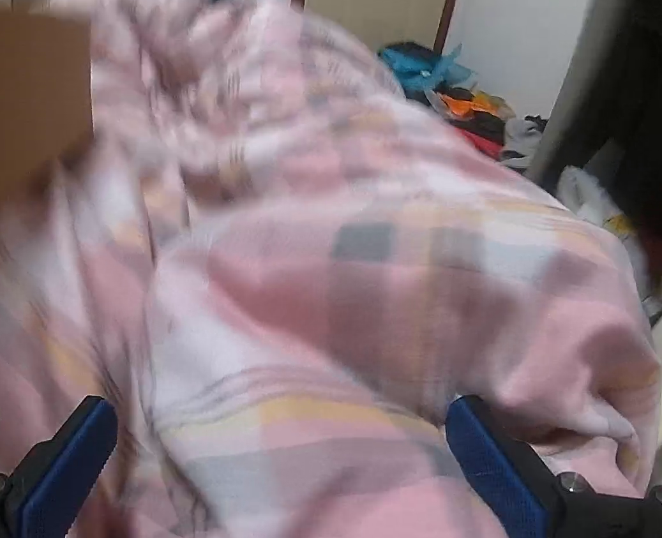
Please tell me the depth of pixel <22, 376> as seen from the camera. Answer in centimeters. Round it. It's roughly 9 centimeters from the lens.
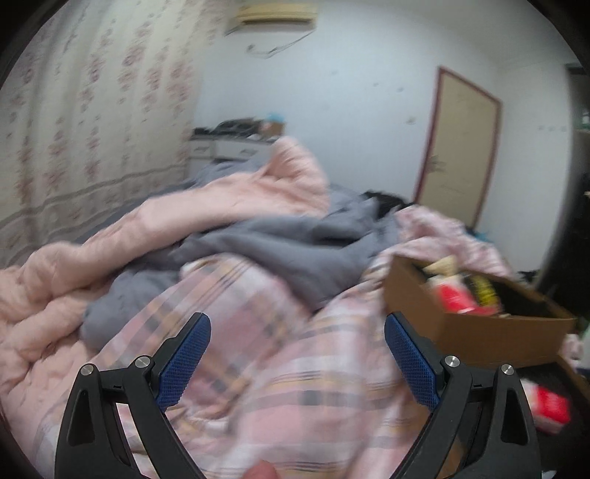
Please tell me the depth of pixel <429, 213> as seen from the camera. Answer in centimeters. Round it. It's roughly 61 centimeters from the lens.
